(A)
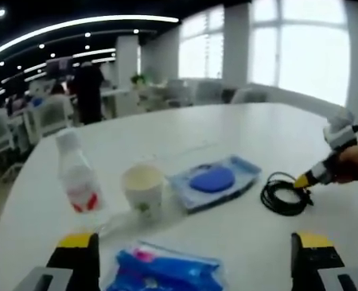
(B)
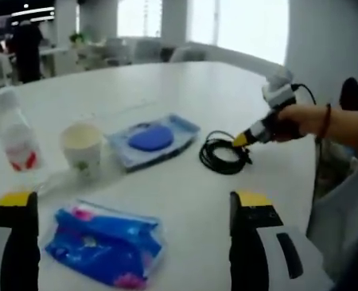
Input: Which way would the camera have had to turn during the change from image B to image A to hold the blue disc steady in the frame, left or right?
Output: right
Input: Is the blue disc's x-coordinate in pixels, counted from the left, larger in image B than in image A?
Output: no
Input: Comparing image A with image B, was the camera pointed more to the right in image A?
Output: no
